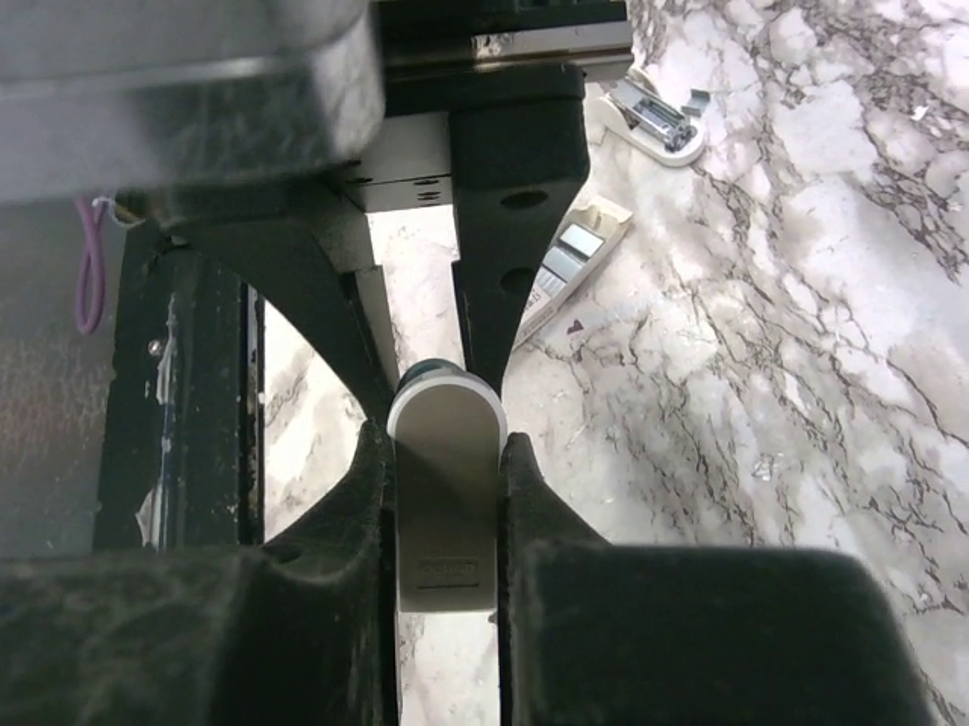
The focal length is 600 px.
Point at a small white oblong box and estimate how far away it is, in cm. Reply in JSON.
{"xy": [445, 424], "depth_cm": 13.2}
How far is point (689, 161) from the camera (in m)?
0.325
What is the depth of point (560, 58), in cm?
9.2
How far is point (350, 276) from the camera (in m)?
0.123
